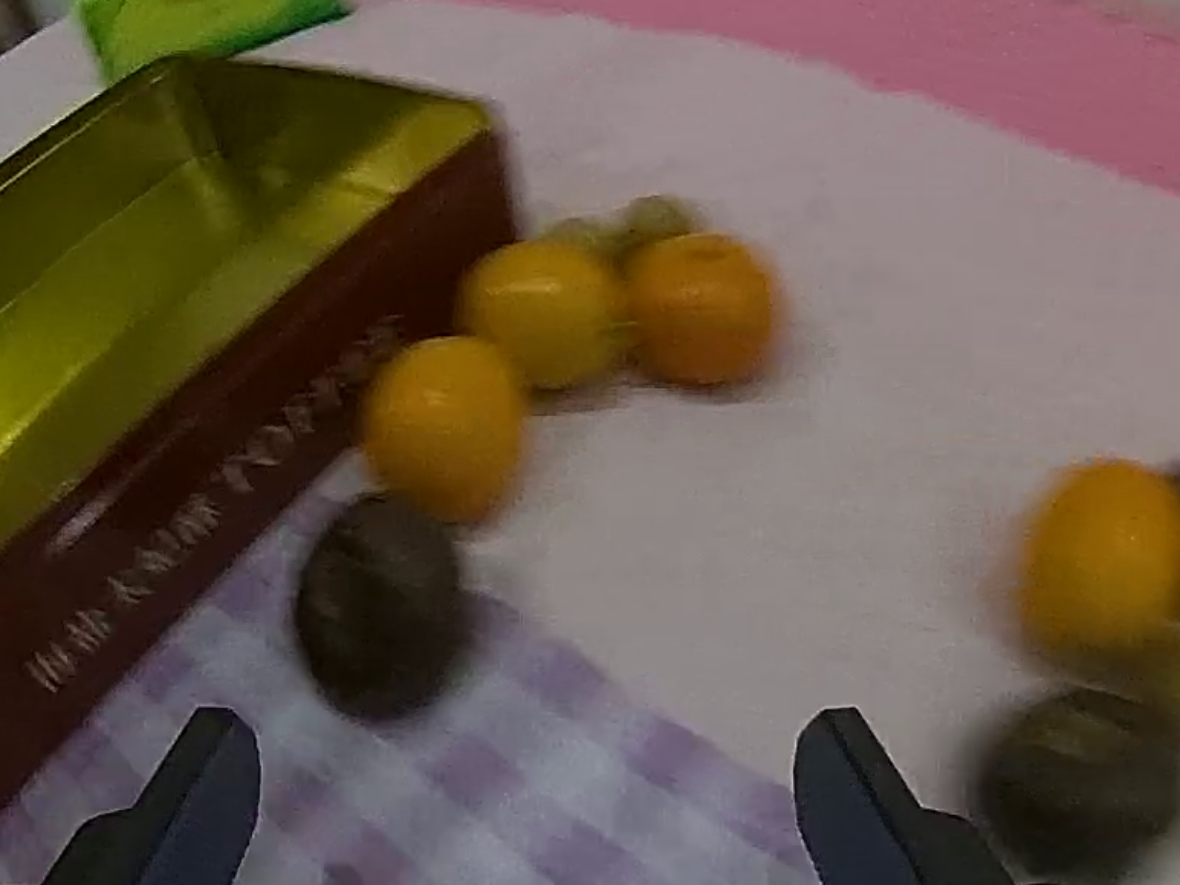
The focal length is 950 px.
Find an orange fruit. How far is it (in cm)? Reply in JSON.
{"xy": [442, 414], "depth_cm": 21.0}
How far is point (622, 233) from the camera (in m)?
0.261
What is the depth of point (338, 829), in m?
0.180
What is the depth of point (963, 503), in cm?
20.7
